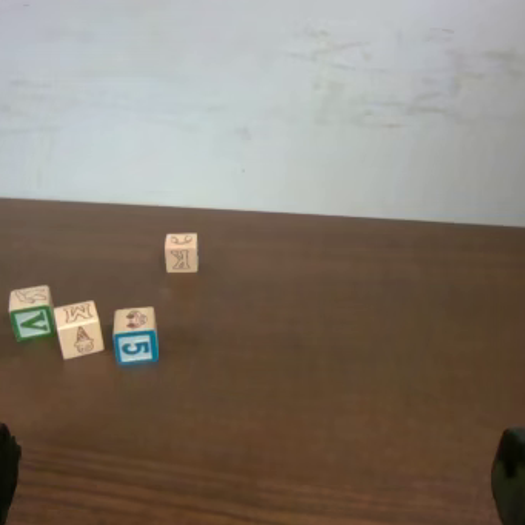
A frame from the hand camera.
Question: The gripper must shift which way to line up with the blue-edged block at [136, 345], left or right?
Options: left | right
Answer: left

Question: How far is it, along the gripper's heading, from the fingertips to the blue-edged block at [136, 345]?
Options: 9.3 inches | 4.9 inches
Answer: 9.3 inches

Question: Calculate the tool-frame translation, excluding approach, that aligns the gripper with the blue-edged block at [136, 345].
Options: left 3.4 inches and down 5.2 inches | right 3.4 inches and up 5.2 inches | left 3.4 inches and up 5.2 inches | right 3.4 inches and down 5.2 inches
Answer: left 3.4 inches and down 5.2 inches

